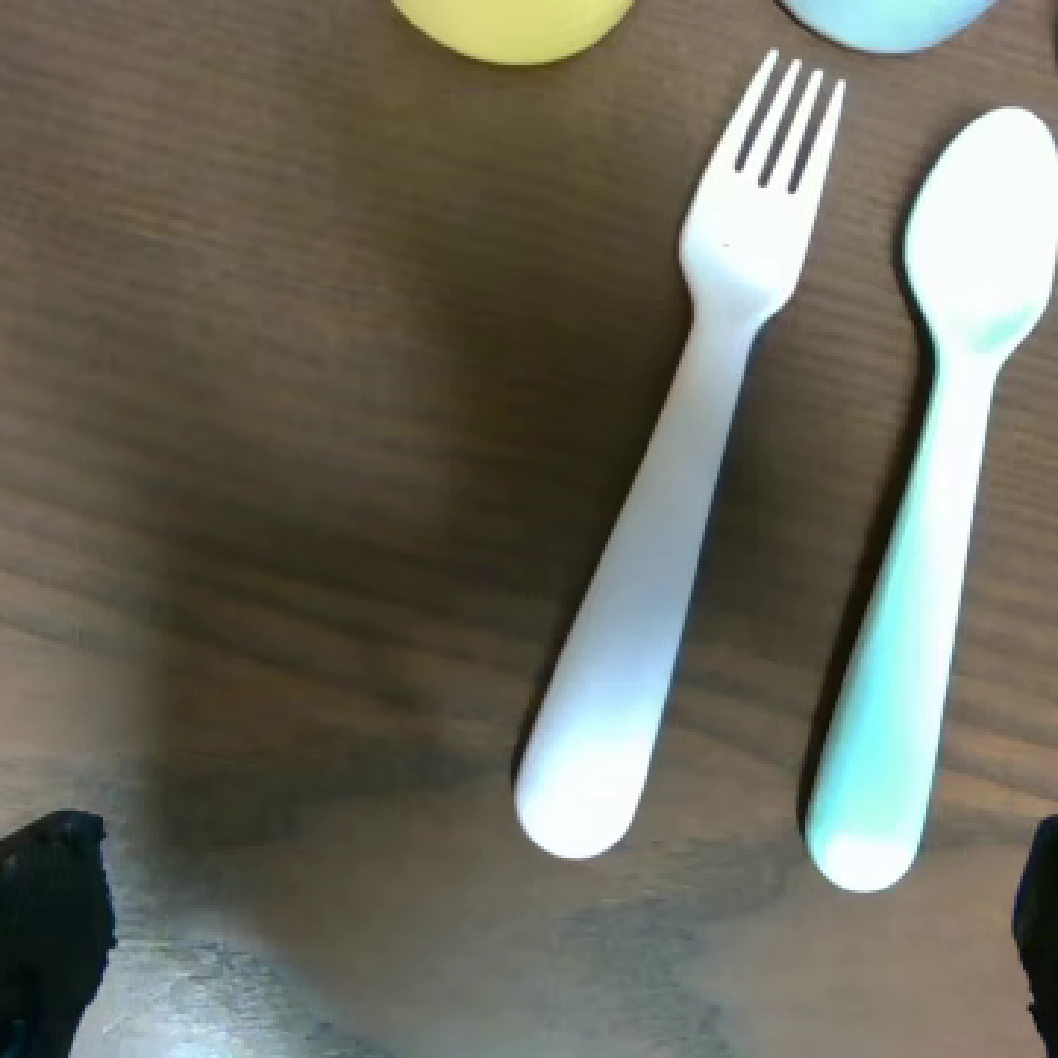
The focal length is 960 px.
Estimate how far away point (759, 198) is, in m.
0.193
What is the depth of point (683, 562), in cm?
17.7
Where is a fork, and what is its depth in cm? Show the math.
Location: (756, 210)
Endpoints: (556, 854), (799, 65)
Size in pixels = √((799 - 556)² + (854 - 65)²) = 826 px
Actual size ≈ 16.6 cm
Depth = focal length × actual size / size in pixels = 960 × 16.6 / 826 = 19.3 cm
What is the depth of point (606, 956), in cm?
17.2
